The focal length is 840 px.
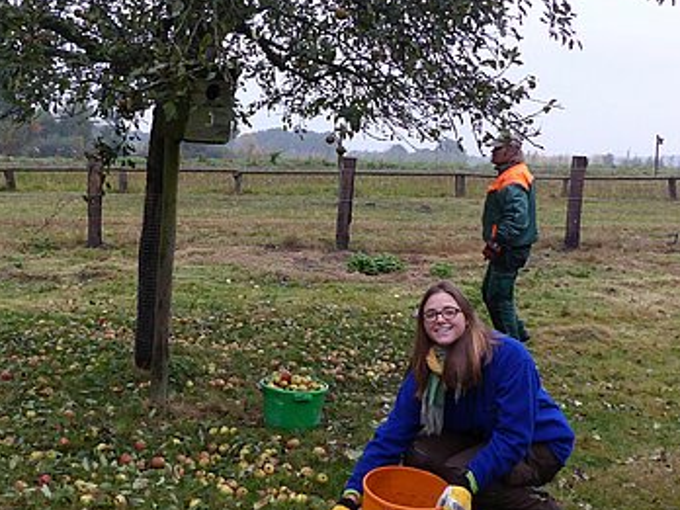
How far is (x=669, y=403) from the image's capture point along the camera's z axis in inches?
271

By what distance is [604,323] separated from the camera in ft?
31.4

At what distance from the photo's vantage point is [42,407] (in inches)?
224

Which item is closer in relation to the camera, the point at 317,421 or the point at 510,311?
the point at 317,421

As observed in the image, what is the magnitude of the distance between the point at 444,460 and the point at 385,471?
32 cm

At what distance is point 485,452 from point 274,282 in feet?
24.0

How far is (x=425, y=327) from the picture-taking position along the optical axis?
4.08 metres

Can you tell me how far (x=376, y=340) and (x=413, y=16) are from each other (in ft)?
13.4

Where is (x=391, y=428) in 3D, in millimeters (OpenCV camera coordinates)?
(249, 856, 4212)

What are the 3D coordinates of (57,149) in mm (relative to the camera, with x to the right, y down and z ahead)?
(-24028, -8970, 69624)

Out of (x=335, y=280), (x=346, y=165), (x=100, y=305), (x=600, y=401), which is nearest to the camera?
(x=600, y=401)

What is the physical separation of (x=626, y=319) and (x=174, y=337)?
204 inches

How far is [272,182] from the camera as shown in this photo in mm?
26813

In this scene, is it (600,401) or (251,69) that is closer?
(251,69)

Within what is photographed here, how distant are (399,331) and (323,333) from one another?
86cm

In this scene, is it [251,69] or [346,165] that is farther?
[346,165]

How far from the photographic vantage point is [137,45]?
14.1 feet

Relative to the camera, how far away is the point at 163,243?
5.80 metres

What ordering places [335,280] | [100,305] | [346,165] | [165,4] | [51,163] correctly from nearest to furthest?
1. [165,4]
2. [100,305]
3. [335,280]
4. [346,165]
5. [51,163]

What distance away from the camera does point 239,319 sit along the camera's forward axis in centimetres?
866

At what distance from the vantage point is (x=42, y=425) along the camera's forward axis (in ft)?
17.6

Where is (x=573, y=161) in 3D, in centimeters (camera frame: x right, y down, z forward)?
(407, -166, 1502)

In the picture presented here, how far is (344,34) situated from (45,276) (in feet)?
22.9
